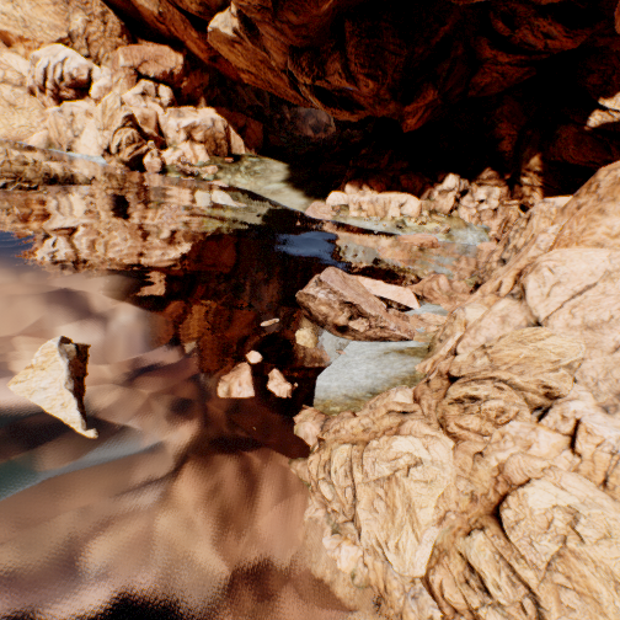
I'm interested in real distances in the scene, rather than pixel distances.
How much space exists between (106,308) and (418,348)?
12.1m

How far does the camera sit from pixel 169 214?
105ft

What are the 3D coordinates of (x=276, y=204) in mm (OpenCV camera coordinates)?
(-3888, -12067, 46172)

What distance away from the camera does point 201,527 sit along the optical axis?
750 centimetres

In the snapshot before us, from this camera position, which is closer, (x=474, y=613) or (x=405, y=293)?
(x=474, y=613)

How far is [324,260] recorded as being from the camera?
1073 inches

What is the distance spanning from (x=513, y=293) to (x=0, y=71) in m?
83.5

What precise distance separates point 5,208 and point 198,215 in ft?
42.3

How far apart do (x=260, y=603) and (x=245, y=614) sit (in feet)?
0.95

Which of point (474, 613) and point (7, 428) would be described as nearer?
point (474, 613)

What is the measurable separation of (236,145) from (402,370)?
58986 mm

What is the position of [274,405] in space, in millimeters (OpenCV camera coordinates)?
(-1009, 2791, 11319)

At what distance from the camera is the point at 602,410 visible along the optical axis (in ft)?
23.7

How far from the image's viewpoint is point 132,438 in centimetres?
930

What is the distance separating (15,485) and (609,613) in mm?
10325

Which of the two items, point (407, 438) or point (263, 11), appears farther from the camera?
point (263, 11)

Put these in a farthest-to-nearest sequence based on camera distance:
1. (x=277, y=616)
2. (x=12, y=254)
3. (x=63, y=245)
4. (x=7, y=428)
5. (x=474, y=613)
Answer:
(x=63, y=245), (x=12, y=254), (x=7, y=428), (x=277, y=616), (x=474, y=613)

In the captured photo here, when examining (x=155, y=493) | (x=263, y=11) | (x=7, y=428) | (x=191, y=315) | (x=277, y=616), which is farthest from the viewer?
(x=263, y=11)

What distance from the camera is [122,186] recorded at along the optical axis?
39900 mm

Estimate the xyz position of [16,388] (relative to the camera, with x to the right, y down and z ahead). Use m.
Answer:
(-7.59, 2.05, 10.17)

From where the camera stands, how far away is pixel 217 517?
25.4ft

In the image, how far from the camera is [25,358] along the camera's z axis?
11501mm

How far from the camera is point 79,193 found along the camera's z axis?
33.4 metres
